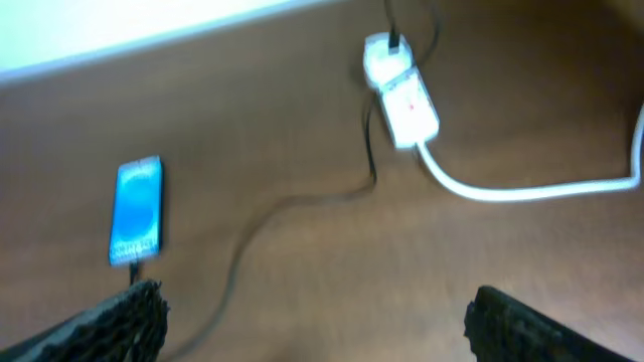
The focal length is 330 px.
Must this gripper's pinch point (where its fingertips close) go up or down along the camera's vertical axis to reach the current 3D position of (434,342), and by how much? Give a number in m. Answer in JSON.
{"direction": "down", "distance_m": 0.140}

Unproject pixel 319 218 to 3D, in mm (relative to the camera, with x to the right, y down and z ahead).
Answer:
(1, 52, 438)

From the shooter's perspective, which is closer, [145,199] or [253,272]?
[253,272]

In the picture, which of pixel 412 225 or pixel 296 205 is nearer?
pixel 412 225

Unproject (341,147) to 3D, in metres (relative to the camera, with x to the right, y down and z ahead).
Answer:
(0.034, -0.049, 0.488)

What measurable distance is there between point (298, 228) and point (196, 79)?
36.9 centimetres

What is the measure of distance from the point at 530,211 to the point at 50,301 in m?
0.64

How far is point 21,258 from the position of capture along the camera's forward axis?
478 mm

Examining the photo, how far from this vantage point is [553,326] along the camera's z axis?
6.8 cm

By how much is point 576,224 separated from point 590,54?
298 millimetres

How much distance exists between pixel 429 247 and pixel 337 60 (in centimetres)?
36.1

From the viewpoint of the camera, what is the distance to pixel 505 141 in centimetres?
45.3

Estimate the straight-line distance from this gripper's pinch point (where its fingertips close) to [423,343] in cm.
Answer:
31.4

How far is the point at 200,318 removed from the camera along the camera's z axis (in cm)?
39.8

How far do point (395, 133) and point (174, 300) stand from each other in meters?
0.37

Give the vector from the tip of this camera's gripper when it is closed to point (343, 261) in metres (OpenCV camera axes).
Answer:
(0.031, 0.067, 0.311)

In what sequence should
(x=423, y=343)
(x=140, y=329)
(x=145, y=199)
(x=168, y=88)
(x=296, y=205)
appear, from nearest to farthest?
1. (x=140, y=329)
2. (x=423, y=343)
3. (x=296, y=205)
4. (x=145, y=199)
5. (x=168, y=88)

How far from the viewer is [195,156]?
20.58 inches

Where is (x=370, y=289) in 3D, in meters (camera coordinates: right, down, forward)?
(0.061, 0.129, 0.386)

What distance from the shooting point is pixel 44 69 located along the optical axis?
0.69 m

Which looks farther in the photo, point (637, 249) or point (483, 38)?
point (483, 38)

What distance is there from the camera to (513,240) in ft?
1.27

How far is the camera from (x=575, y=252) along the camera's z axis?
1.219ft

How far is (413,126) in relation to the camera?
458 millimetres

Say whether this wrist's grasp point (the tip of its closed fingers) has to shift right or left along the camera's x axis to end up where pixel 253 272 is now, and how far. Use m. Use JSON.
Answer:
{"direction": "left", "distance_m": 0.084}

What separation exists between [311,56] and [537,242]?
457mm

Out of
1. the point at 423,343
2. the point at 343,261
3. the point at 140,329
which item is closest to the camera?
the point at 140,329
